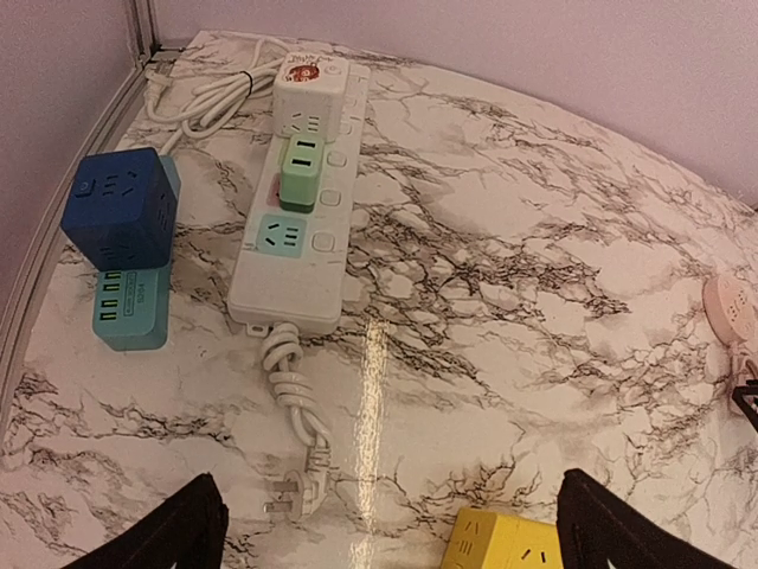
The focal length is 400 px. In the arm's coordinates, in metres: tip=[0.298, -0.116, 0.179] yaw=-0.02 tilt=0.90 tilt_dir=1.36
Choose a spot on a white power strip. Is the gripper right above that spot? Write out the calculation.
White power strip: pixel (288, 275)
Spot straight below the gripper: (330, 482)
Error right in the image ≈ -0.037 m
Error up in the image ≈ 0.136 m
Image right, in the arm's axes = (cos(yaw), sin(yaw)) = (cos(-0.02), sin(-0.02)) = (1.000, -0.020)
Image up, in the arm's axes = (-sin(yaw), cos(yaw)) = (0.020, 1.000)
Move = error right × image right + error up × image up = -0.037 × (1.000, -0.020) + 0.136 × (0.020, 1.000) = (-0.034, 0.137) m
Target = tip + move = (0.298, -0.116) + (-0.034, 0.137) = (0.264, 0.021) m
Distance to move = √((-0.034)² + 0.137²) = 0.141 m
Lined up (within 0.02 m)? 0.141 ≥ 0.02, so no
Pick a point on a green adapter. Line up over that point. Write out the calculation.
Green adapter: pixel (130, 319)
Spot straight below the gripper: (330, 482)
Error right in the image ≈ -0.143 m
Error up in the image ≈ 0.093 m
Image right, in the arm's axes = (cos(yaw), sin(yaw)) = (cos(-0.02), sin(-0.02)) = (1.000, -0.020)
Image up, in the arm's axes = (-sin(yaw), cos(yaw)) = (0.020, 1.000)
Move = error right × image right + error up × image up = -0.143 × (1.000, -0.020) + 0.093 × (0.020, 1.000) = (-0.141, 0.096) m
Target = tip + move = (0.298, -0.116) + (-0.141, 0.096) = (0.157, -0.020) m
Distance to move = √((-0.141)² + 0.096²) = 0.171 m
Already lined up (within 0.02 m)? 0.171 ≥ 0.02, so no
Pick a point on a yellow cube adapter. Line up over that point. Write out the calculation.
Yellow cube adapter: pixel (488, 539)
Spot straight below the gripper: (330, 482)
Error right in the image ≈ 0.086 m
Error up in the image ≈ -0.037 m
Image right, in the arm's axes = (cos(yaw), sin(yaw)) = (cos(-0.02), sin(-0.02)) = (1.000, -0.020)
Image up, in the arm's axes = (-sin(yaw), cos(yaw)) = (0.020, 1.000)
Move = error right × image right + error up × image up = 0.086 × (1.000, -0.020) + (-0.037) × (0.020, 1.000) = (0.085, -0.039) m
Target = tip + move = (0.298, -0.116) + (0.085, -0.039) = (0.383, -0.155) m
Distance to move = √(0.085² + (-0.039)²) = 0.094 m
Already lined up (within 0.02 m)? 0.094 ≥ 0.02, so no
